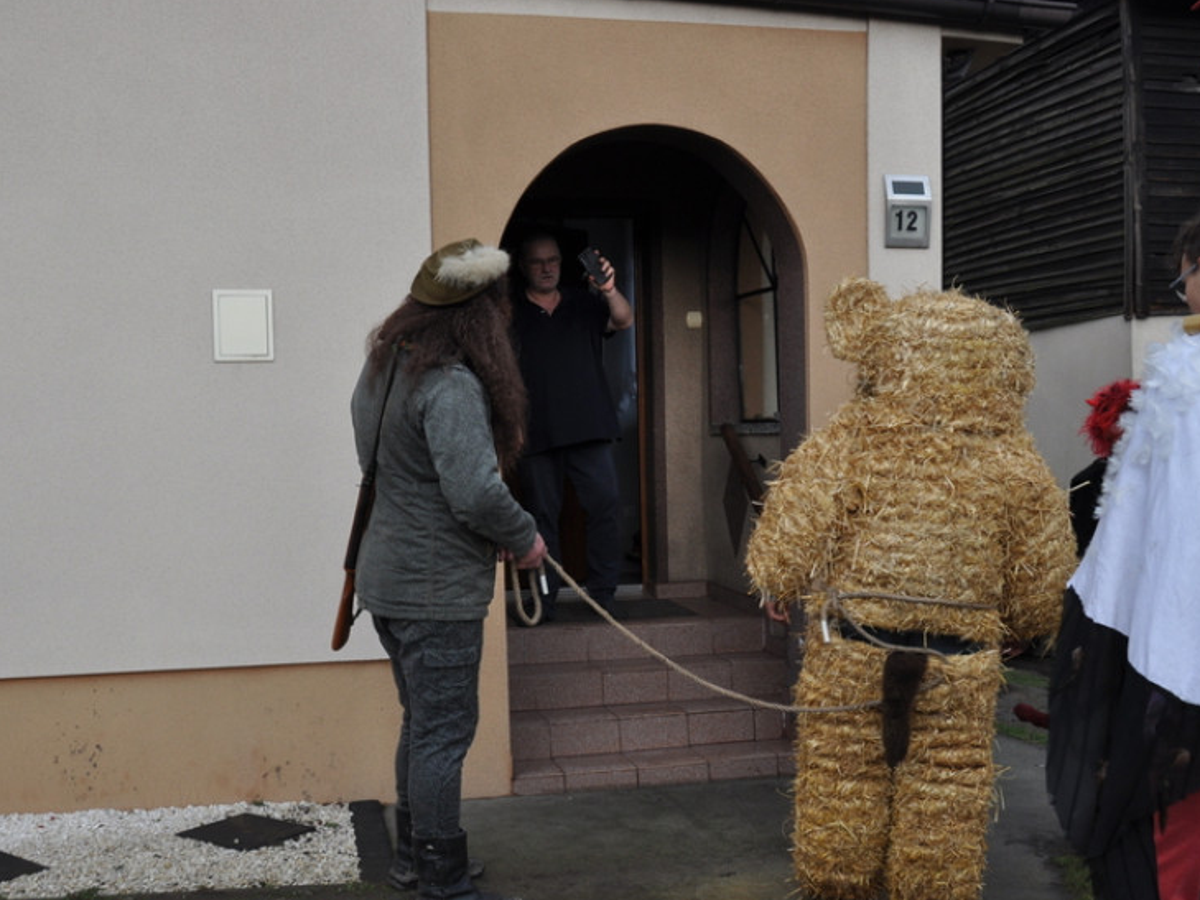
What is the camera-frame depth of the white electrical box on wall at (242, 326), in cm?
551.6
